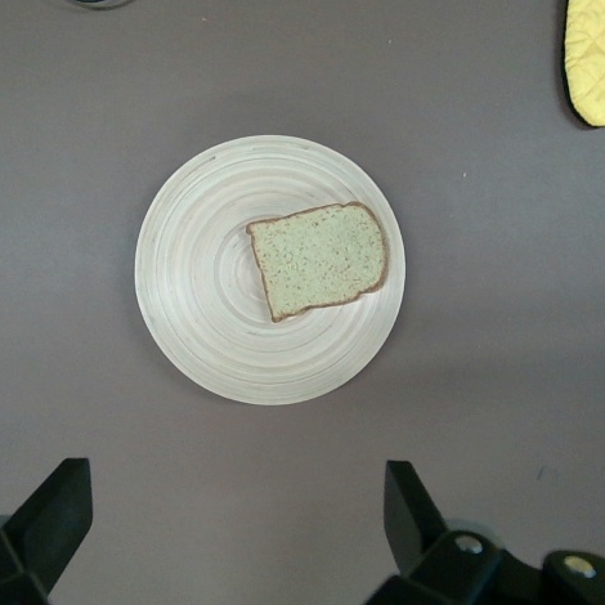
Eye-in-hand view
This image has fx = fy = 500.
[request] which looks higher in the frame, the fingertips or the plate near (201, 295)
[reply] the plate near (201, 295)
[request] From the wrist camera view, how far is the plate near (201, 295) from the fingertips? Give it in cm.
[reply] about 42.7 centimeters
